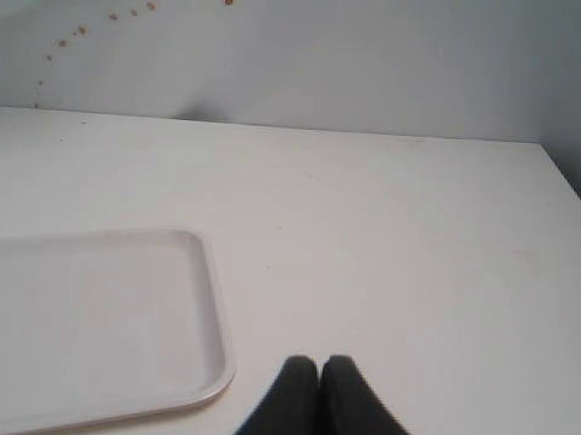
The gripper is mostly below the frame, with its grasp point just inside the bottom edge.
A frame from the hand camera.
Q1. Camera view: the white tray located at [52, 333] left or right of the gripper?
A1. left

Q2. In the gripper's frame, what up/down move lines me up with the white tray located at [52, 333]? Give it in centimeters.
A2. Go 10.2 centimeters down.

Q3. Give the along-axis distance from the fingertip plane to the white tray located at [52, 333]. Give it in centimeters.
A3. Still 24.4 centimeters.

